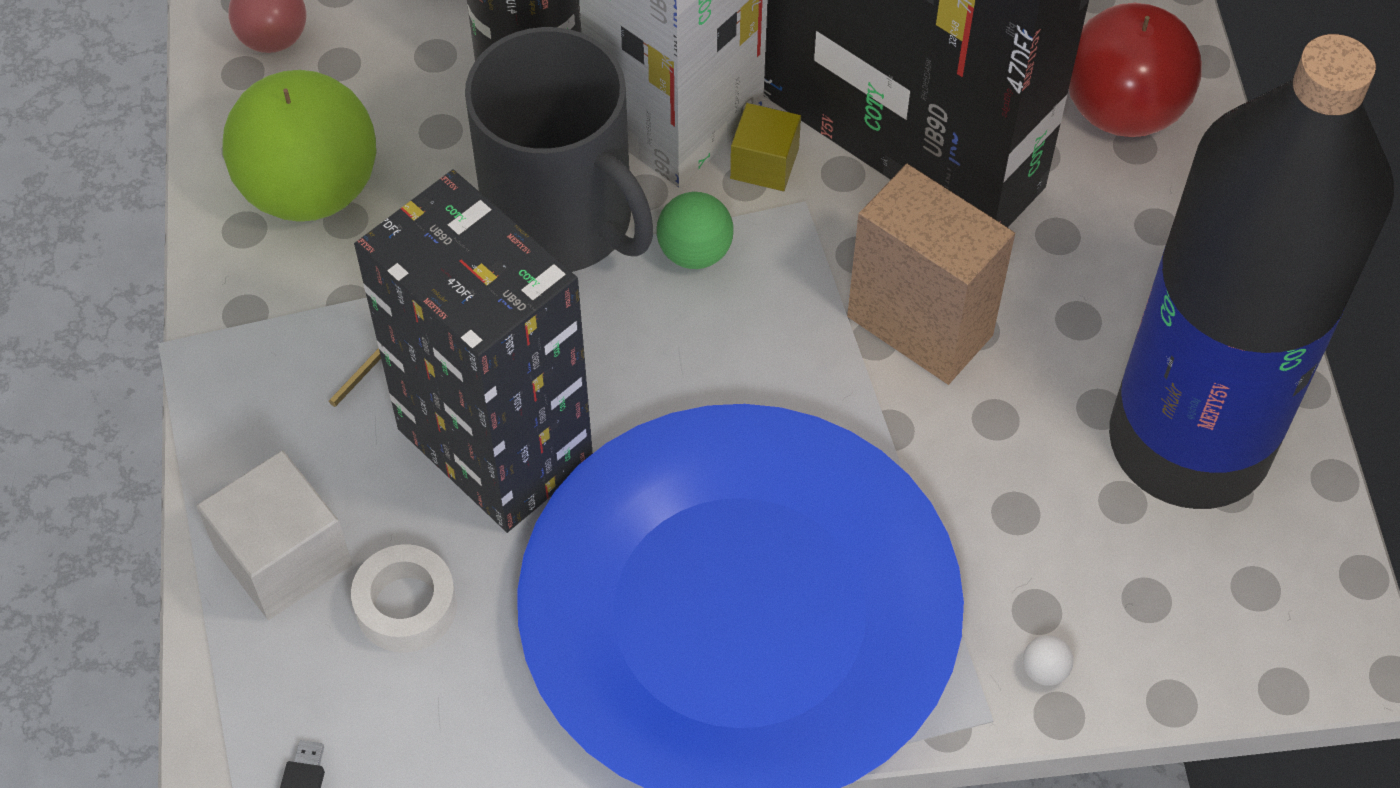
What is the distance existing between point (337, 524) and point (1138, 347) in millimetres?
409

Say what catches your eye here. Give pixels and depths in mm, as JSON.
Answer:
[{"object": "USB stick", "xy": [305, 767], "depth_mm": 1059}, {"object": "plate", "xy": [740, 602], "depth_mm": 1108}]

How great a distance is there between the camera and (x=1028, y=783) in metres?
1.88

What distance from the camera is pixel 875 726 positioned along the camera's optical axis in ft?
3.48

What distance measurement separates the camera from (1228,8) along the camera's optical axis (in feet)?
5.14

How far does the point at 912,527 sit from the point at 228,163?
0.42 metres

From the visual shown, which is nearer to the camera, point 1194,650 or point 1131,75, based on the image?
point 1194,650

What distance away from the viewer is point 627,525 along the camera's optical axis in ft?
3.70

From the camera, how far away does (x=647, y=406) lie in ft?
3.85

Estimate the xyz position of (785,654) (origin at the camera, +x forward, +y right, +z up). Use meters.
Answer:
(1.093, 0.043, -0.131)

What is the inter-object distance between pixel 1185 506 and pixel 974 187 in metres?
0.21

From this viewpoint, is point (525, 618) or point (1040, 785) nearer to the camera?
point (525, 618)

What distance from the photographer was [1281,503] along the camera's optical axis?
3.753 ft

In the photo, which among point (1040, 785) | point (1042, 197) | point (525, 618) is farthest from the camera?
point (1040, 785)

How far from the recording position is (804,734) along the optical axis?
3.500 feet

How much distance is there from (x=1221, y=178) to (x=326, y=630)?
1.620 feet

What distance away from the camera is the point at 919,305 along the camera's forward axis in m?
1.14

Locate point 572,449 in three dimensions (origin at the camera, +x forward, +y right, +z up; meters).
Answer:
(1.124, -0.066, -0.029)
